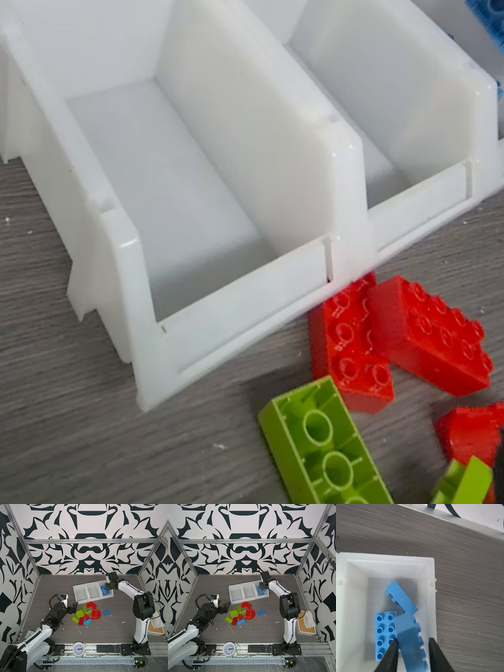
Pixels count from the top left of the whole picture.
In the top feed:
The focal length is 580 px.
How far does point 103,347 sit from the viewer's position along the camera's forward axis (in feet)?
0.874

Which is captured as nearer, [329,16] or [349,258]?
[349,258]

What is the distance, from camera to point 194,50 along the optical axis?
31.3 cm

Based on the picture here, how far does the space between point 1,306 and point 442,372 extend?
0.212m

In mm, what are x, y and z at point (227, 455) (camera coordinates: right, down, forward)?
(-12, 78, 265)

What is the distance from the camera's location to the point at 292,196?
0.968 feet

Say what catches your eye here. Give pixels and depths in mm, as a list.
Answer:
- red arch [477, 427]: 299 mm

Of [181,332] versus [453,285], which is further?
[453,285]

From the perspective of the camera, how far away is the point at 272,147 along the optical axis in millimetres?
293

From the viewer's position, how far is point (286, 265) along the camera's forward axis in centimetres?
26.7

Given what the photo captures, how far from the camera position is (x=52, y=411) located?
0.807 feet

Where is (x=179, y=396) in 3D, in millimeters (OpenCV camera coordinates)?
(-33, 57, 269)

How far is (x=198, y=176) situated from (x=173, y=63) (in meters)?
0.066

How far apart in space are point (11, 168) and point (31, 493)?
14.6cm

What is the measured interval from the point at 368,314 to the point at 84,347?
0.461 feet

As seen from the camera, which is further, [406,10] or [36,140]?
[406,10]

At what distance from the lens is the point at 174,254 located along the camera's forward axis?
30.2cm

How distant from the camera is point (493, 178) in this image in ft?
1.176
